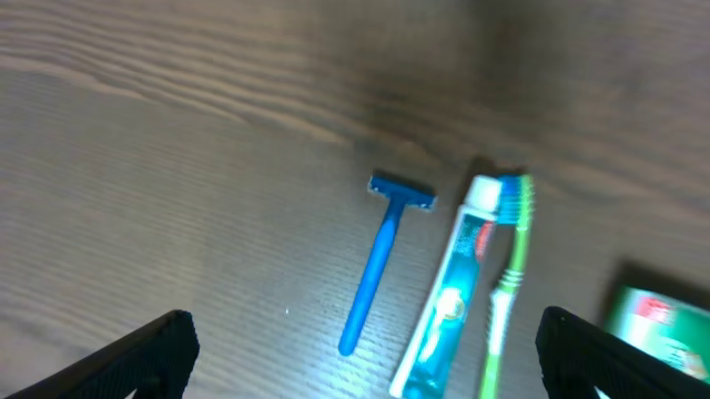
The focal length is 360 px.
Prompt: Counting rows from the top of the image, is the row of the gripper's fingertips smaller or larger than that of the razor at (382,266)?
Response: larger

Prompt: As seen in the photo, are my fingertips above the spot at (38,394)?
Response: yes

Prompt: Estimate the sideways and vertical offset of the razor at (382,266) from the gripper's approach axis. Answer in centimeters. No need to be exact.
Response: 2 centimetres right; 7 centimetres down

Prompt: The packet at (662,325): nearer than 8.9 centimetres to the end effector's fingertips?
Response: no

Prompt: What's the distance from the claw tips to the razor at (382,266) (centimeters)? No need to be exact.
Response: 13 centimetres

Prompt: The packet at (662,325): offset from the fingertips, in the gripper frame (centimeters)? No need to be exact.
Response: 16 centimetres right; 7 centimetres down; 7 centimetres forward

